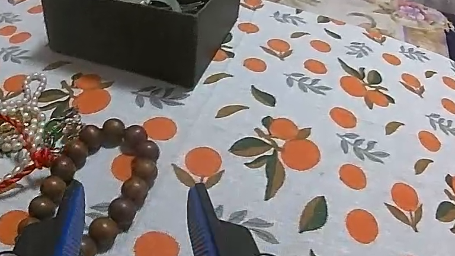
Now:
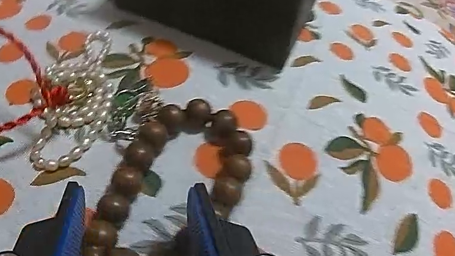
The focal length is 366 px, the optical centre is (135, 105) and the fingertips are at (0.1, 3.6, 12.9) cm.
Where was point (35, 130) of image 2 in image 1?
out of view
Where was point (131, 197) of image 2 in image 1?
[56, 199]
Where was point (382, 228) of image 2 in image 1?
[287, 211]
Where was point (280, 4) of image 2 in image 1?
[186, 32]
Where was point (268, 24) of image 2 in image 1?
[176, 50]
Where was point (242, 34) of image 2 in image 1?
[155, 61]
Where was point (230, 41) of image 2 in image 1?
[147, 69]
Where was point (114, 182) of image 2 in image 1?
[42, 188]
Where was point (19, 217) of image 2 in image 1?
out of view
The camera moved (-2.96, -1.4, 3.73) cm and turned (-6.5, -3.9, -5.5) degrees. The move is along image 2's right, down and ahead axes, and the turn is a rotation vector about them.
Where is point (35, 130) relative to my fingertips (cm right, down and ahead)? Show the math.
Same point in image 1: out of view, so can't triangulate
Depth by eye ≈ 18.0 cm
Right of the camera ≈ -5.1 cm
Down from the camera ≈ 1.3 cm
From the fingertips = (right, down, depth) − fingertips = (-5.1, 1.3, 18.0) − (0.1, 3.6, 12.9) = (-5.2, -2.3, 5.1) cm
If I closed now, would that point be between the fingertips? no
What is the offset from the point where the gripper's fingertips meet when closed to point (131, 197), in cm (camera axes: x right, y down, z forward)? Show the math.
Same point in image 1: (56, 199)
Lens distortion: too large to triangulate
Depth by eye ≈ 14.8 cm
Right of the camera = (x − centre x) × depth ÷ focal length = (131 − 135) × 14.8 ÷ 366 = -0.2 cm
Down from the camera = (y − centre y) × depth ÷ focal length = (197 − 105) × 14.8 ÷ 366 = 3.7 cm
From the fingertips = (right, down, depth) − fingertips = (-0.2, 3.7, 14.8) − (0.1, 3.6, 12.9) = (-0.3, 0.1, 1.9) cm
If I closed now, would that point be between the fingertips? no
